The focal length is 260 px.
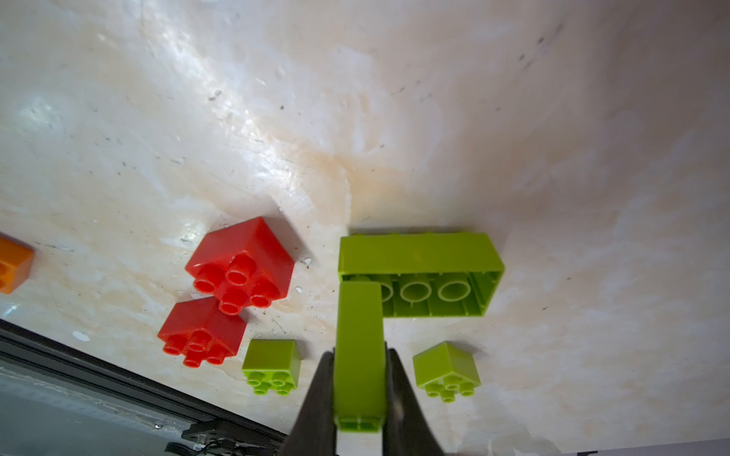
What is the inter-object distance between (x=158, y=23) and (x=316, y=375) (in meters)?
0.105

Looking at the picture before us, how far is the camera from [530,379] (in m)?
0.215

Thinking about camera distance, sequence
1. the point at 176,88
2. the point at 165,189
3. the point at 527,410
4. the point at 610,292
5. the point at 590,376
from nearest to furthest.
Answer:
the point at 176,88 < the point at 165,189 < the point at 610,292 < the point at 590,376 < the point at 527,410

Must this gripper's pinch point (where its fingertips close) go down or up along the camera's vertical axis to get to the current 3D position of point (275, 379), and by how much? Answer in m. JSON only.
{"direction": "down", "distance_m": 0.046}

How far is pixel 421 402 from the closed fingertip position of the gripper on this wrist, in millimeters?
207

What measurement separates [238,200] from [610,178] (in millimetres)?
149

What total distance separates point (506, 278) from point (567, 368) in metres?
0.136

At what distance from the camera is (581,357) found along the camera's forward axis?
0.189 m

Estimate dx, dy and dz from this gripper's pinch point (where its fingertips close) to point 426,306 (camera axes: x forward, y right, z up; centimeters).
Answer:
(2.0, 3.1, 1.4)

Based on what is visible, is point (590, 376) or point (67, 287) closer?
point (67, 287)

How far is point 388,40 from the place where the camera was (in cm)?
7.3

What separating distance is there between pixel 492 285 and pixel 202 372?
0.238 m

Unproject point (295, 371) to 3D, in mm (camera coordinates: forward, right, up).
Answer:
(180, -42, -99)

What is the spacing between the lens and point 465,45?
0.241 feet

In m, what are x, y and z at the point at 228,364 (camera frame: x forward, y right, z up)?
(0.206, -0.103, -0.109)

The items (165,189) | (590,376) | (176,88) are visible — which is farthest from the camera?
(590,376)

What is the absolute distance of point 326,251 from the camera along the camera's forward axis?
125mm

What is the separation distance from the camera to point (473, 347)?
18.2 cm

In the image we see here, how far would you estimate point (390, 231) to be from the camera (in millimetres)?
117

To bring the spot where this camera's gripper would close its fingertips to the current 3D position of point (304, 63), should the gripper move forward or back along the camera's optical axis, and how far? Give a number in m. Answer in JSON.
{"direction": "back", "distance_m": 0.018}

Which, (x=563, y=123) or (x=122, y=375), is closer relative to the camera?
(x=563, y=123)

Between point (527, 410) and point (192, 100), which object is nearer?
point (192, 100)

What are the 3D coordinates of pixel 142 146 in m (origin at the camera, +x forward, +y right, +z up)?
(0.094, -0.079, 0.025)

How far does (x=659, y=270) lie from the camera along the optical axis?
131 millimetres

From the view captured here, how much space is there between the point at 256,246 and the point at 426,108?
8.0 centimetres

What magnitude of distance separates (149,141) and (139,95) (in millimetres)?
16

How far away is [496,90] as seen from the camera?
8.1 cm
